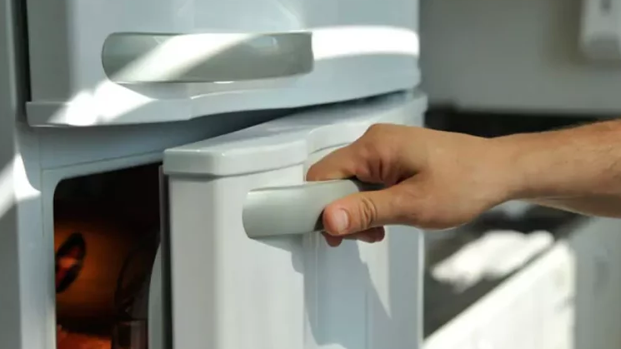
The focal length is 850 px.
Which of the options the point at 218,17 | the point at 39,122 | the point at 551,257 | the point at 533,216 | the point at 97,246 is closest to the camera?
the point at 39,122

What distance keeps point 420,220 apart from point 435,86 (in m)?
1.12

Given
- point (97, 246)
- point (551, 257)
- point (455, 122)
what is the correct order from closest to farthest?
point (97, 246) → point (551, 257) → point (455, 122)

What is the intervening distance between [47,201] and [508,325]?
0.67 meters

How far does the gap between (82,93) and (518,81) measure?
1.28 m

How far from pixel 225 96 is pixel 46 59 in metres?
0.13

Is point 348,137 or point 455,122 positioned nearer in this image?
point 348,137

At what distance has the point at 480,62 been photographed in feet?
5.35

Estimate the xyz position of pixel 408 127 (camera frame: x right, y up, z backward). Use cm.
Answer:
(7, 3, -61)

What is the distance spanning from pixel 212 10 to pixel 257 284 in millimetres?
165

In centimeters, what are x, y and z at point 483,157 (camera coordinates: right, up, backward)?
(13, 1, -63)

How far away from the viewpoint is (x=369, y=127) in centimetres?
62

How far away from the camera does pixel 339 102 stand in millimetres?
719

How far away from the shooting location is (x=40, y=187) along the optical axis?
1.45 feet

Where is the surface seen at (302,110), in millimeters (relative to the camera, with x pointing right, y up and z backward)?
(-6, 50, -661)

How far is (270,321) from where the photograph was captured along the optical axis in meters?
0.51

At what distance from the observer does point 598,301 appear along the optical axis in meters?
1.36

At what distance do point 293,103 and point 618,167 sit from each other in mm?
287

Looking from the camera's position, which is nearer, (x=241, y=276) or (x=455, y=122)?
(x=241, y=276)

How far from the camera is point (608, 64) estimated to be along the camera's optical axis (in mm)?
1504

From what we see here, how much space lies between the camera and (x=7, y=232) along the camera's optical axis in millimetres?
429

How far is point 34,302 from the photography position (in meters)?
0.44

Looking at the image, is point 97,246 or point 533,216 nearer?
point 97,246
